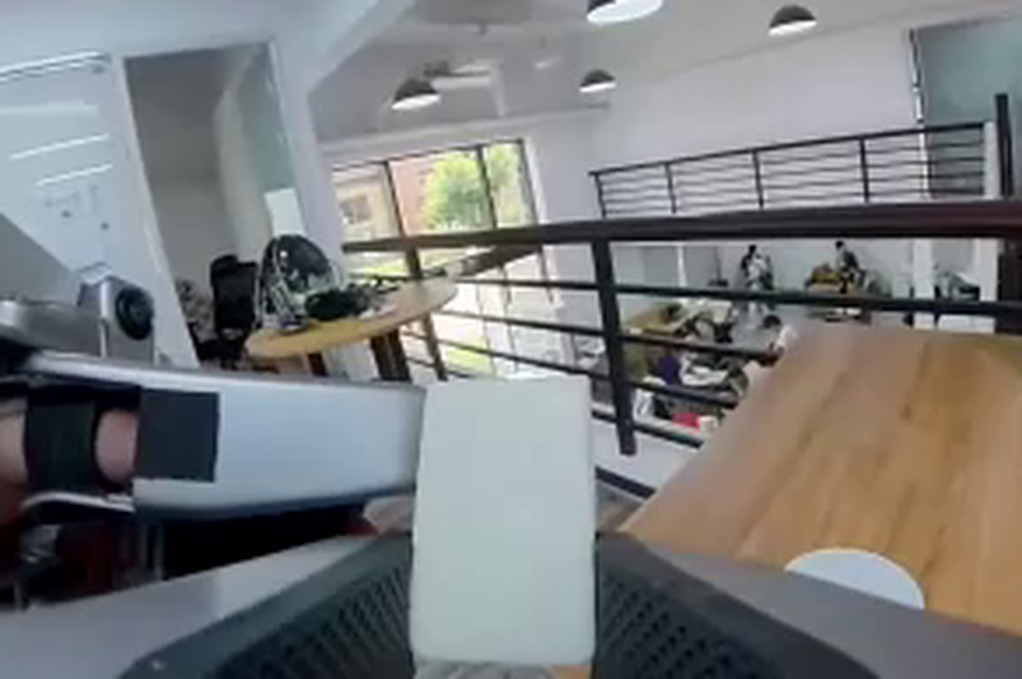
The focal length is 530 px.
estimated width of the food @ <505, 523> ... 38 mm
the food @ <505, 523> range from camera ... 105 mm
